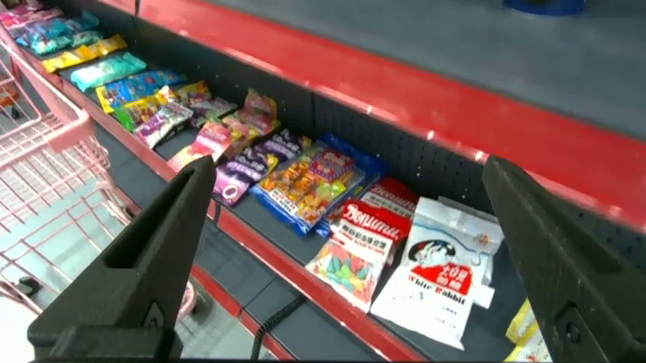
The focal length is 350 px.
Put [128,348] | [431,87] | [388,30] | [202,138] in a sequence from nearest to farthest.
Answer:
1. [128,348]
2. [431,87]
3. [388,30]
4. [202,138]

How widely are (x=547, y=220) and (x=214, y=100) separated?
1.024 meters

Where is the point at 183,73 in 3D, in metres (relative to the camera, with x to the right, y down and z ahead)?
(-0.455, -0.352, 1.142)

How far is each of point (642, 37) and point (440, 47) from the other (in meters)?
0.167

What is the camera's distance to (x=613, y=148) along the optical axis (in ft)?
0.599

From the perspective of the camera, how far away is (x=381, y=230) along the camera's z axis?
0.596m

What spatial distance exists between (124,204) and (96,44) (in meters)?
0.595

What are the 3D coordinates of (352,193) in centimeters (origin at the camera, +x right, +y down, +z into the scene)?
(6.0, 2.5, 69.5)

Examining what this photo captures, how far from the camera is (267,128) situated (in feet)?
2.864

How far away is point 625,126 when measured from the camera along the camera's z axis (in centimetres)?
18.4

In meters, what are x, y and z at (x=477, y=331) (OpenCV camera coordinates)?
(0.231, 0.224, 0.521)

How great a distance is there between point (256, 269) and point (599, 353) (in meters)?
1.044

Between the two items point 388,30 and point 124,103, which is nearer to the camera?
point 388,30

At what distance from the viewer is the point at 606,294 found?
0.072 m

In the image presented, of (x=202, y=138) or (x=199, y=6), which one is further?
(x=202, y=138)

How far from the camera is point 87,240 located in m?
1.267

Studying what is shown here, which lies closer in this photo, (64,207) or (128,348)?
(128,348)

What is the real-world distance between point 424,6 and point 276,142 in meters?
0.539

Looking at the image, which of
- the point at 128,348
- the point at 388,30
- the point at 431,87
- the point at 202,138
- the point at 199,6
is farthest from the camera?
the point at 202,138

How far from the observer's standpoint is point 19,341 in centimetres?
106.9

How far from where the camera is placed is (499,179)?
117 mm

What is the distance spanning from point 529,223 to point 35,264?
1532 millimetres

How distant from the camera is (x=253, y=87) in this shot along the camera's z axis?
930 millimetres
